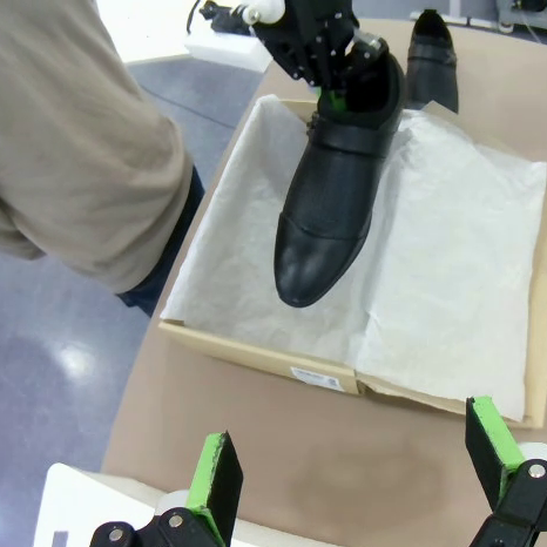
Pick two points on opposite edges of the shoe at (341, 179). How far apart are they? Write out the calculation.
Real size: about 7.4 cm
Edge pixels: (298, 166), (375, 190)
Apparent size = sqrt((375 - 298)^2 + (190 - 166)^2) = 81 px
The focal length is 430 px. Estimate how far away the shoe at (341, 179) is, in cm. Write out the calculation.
Distance from the camera = focal length * real size / apparent size = 430 * 7.4 / 81 = 39.3 cm
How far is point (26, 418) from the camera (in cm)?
160.6
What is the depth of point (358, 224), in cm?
37.4
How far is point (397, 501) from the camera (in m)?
0.433
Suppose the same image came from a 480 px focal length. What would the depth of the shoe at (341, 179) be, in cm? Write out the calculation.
Distance from the camera = focal length * real size / apparent size = 480 * 7.4 / 81 = 43.9 cm
